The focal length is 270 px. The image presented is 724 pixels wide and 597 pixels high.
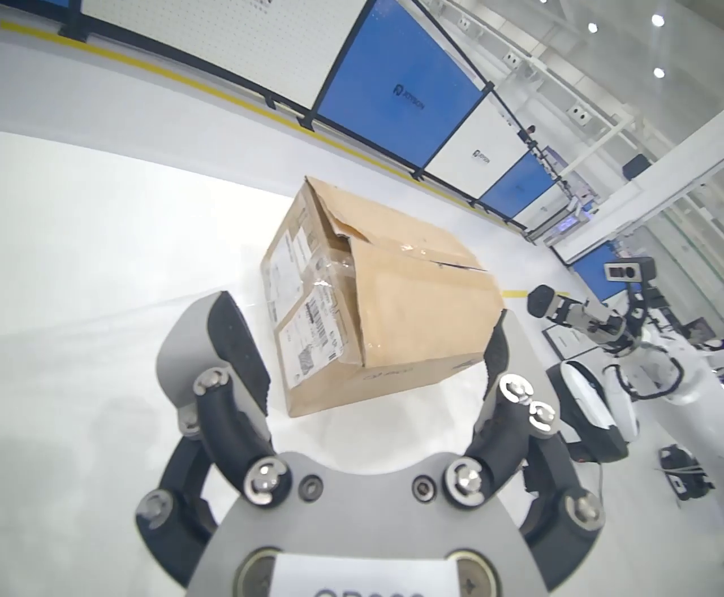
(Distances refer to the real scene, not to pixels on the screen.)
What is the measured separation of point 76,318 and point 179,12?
84.30 inches

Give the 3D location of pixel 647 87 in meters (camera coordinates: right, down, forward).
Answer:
(4.618, -3.509, 3.876)

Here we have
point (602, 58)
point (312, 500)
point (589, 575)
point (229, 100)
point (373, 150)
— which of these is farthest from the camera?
point (602, 58)

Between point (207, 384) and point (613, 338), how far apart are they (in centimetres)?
54.9

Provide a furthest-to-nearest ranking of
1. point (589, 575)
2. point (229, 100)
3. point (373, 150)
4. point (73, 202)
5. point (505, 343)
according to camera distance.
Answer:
point (373, 150) → point (229, 100) → point (589, 575) → point (73, 202) → point (505, 343)

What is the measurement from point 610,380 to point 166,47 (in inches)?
141.55

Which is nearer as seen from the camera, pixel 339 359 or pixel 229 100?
pixel 339 359

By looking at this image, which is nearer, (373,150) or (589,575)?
(589,575)

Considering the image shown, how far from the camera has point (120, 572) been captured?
7.13 inches

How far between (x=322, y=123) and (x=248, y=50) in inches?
29.09

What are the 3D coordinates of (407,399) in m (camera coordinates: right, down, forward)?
(0.063, 0.168, 0.446)

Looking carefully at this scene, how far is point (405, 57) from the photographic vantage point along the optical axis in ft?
6.653

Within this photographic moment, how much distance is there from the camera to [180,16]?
138.8 centimetres

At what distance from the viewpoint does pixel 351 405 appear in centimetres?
38.0

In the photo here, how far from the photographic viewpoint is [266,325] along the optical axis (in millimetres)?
372

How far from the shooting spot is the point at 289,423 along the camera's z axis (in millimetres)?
318

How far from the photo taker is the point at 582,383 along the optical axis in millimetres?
1848

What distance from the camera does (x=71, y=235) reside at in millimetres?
285

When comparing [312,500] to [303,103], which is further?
[303,103]

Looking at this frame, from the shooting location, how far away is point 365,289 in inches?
10.43

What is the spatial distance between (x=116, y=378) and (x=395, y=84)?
2727 millimetres

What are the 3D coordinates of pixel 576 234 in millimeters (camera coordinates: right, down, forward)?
(4241, -1310, 5419)

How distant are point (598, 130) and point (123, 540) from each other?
23.006ft
